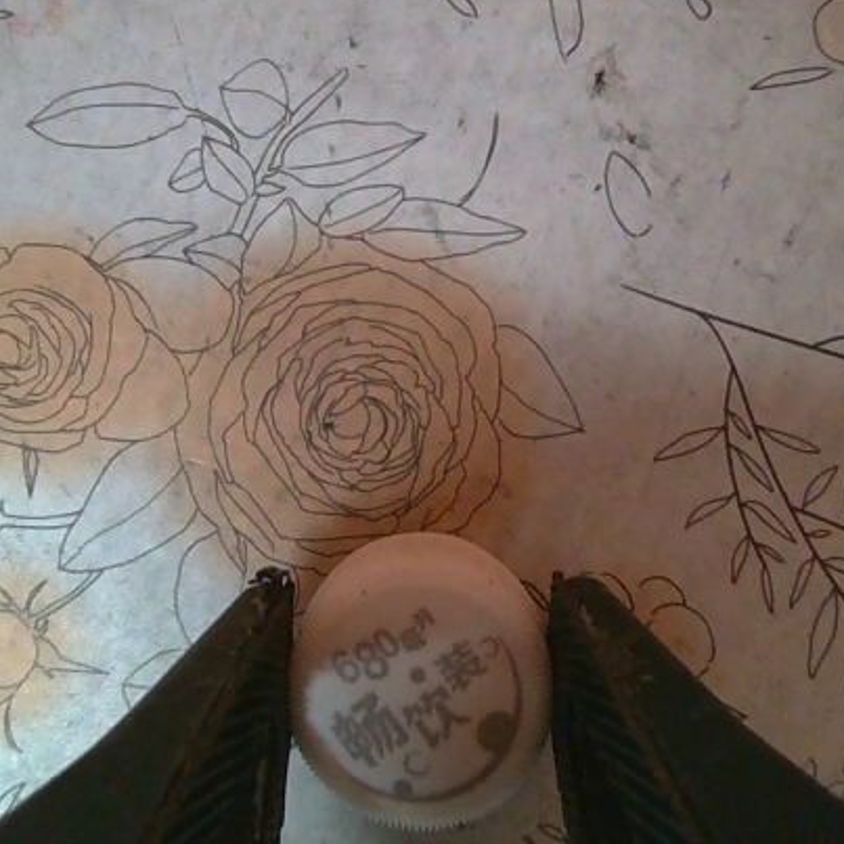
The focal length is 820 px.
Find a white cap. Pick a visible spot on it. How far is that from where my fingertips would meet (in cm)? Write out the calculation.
Where the fingertips would meet: at (422, 622), depth ≈ 9.6 cm
White cap: at (422, 687), depth ≈ 8.5 cm
Forward = object depth - fingertip depth = 8.5 - 9.6 = -1.1 cm
Right of the fingertips ≈ 0.0 cm
Down from the fingertips ≈ 0.3 cm
Straight-line distance = √(forward² + right² + down²) = √((-1.1)² + 0.0² + 0.3²) = 1.1 cm
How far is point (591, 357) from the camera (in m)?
0.099
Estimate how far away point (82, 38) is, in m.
0.103
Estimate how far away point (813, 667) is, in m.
0.096
